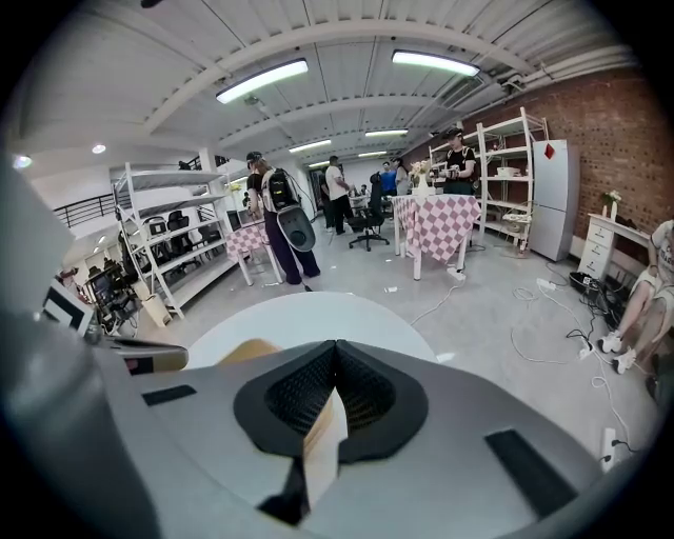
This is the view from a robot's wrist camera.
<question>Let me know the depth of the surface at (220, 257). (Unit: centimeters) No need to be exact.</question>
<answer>294 centimeters</answer>
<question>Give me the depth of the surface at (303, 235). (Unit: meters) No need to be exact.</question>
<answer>1.50 meters</answer>
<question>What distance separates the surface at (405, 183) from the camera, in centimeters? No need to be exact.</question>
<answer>293 centimeters</answer>
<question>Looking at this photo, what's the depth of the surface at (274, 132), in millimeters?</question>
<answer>3047 millimeters</answer>
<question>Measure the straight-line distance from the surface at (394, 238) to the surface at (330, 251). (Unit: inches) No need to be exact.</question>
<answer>46 inches</answer>
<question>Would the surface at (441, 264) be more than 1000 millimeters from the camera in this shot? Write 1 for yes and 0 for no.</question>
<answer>1</answer>
